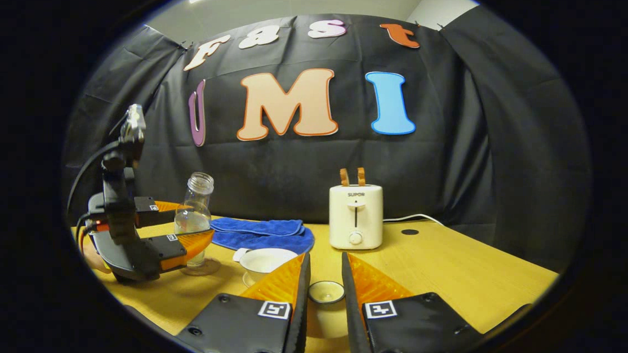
Input: Which one is less deep in the scene, the spot at (x=307, y=67) or the lid seen at (x=326, y=291)?
Output: The lid seen at (x=326, y=291)
Input: Tell me the distance between the lid seen at (x=326, y=291) and the spot at (x=270, y=188). Roughly is fine. Write numbers in words.
Output: Five hundred ninety-four millimetres
Input: How much is the distance from the spot at (x=402, y=290) to the spot at (x=205, y=89)? Roughly is fine. Write numbers in words.
Output: Nine hundred eighty-seven millimetres
